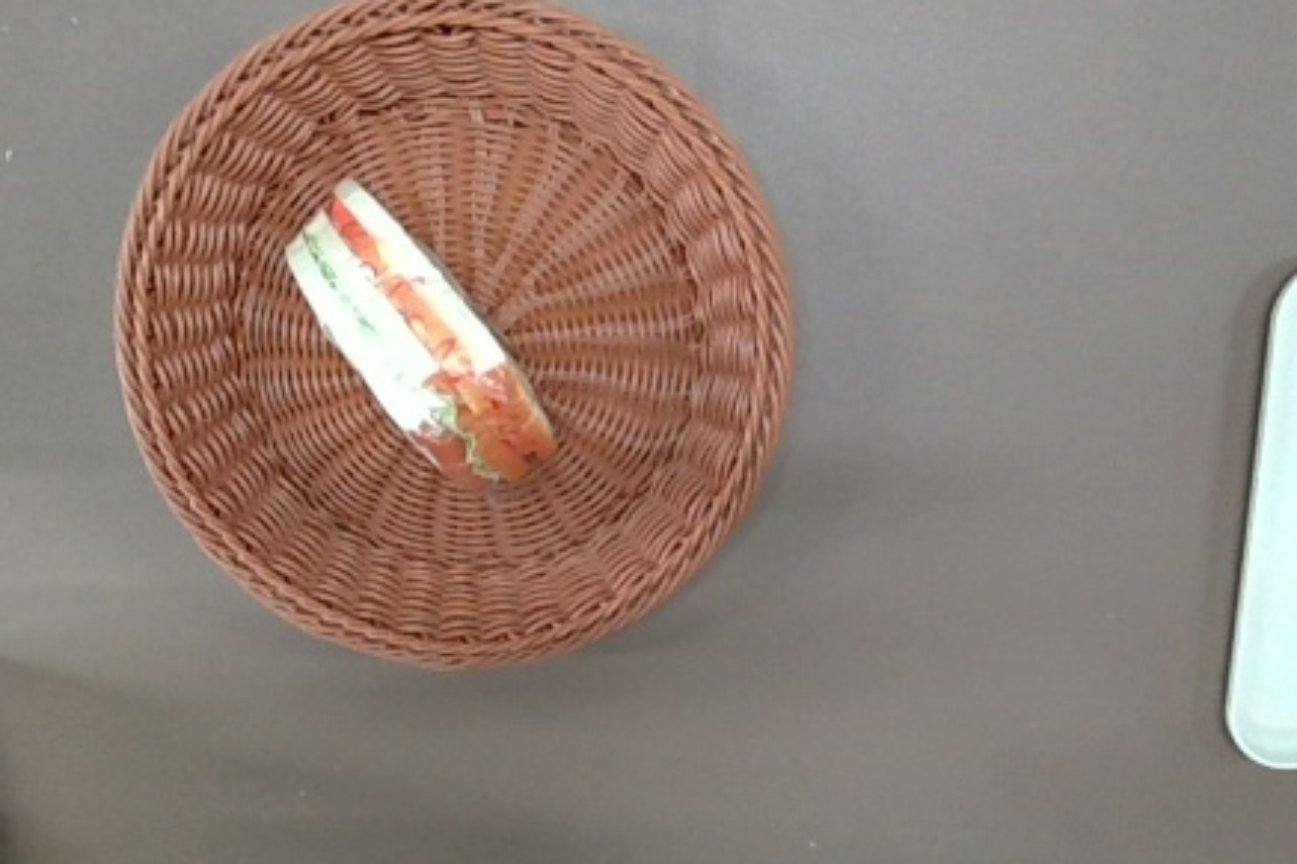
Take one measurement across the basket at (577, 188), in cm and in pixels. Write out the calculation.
Physical size ≈ 29.2 cm
Edge pixels: (117, 328), (790, 328)
Apparent size = 790 − 117 = 673 px
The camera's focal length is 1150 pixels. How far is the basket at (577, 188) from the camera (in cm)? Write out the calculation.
Depth = focal length × physical size ÷ apparent size = 1150 × 29.2 ÷ 673 = 49.9 cm
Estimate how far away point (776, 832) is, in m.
0.62
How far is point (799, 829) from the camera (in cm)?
62.3
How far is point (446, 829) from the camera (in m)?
0.62
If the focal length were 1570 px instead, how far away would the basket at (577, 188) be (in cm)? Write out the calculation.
Depth = focal length × physical size ÷ apparent size = 1570 × 29.2 ÷ 673 = 68.1 cm
